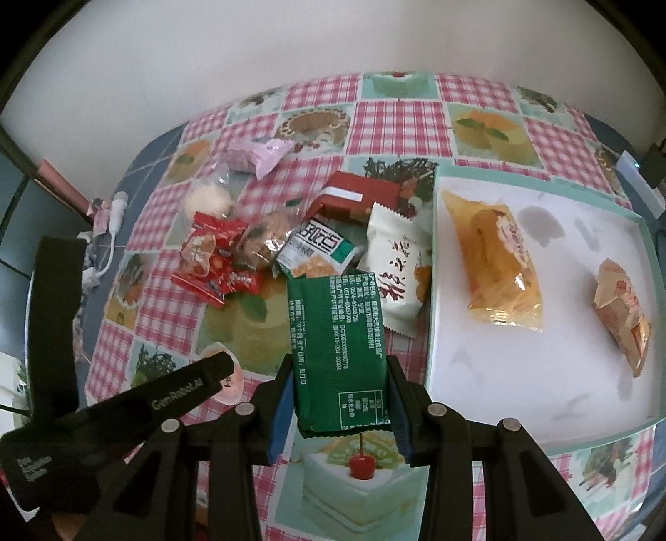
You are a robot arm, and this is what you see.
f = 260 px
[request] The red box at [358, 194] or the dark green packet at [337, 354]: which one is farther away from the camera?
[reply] red box
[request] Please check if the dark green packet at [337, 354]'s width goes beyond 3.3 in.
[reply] No
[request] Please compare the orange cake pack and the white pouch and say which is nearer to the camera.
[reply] orange cake pack
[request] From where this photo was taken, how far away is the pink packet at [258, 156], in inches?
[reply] 9.8
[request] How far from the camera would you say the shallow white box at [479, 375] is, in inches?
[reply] 6.0
